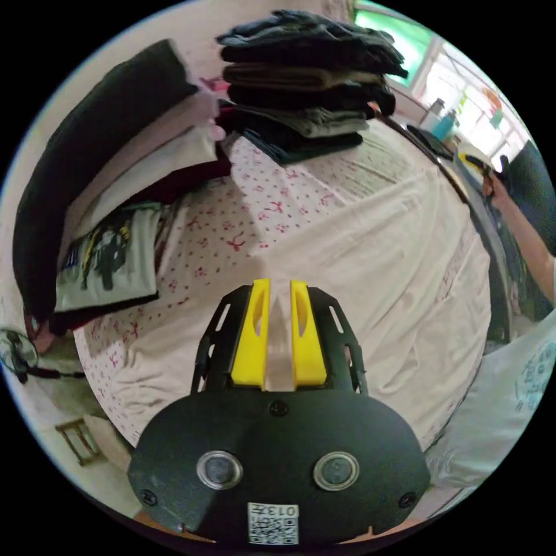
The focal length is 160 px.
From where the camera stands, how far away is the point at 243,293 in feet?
0.343

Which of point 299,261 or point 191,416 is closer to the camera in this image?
point 191,416

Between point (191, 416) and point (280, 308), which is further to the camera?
point (280, 308)

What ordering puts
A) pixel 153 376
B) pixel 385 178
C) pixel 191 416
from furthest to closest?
pixel 385 178 → pixel 153 376 → pixel 191 416

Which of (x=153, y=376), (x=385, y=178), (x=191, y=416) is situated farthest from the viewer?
(x=385, y=178)

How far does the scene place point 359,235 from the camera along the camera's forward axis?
211 millimetres

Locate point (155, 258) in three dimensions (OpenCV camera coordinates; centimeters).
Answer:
(-17.9, -3.5, 19.1)

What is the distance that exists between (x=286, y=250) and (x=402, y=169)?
377 millimetres

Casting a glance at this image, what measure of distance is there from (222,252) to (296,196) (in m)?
0.137

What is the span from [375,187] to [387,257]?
0.148 meters

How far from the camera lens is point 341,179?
24.1 centimetres

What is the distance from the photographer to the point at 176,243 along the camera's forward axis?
0.200m

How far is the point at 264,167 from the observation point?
9.39 inches

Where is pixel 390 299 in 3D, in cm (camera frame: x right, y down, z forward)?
(14.6, 2.2, 18.7)

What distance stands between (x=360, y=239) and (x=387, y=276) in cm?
6.4

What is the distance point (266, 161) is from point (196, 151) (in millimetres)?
166

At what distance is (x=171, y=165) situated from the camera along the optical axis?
11.1cm

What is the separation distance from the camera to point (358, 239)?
0.209 meters

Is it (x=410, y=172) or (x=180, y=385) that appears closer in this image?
(x=180, y=385)

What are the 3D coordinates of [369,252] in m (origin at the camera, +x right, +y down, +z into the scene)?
(0.122, -0.041, 0.204)

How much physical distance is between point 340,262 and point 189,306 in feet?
0.653

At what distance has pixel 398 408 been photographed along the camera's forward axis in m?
0.154

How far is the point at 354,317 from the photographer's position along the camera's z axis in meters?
0.182
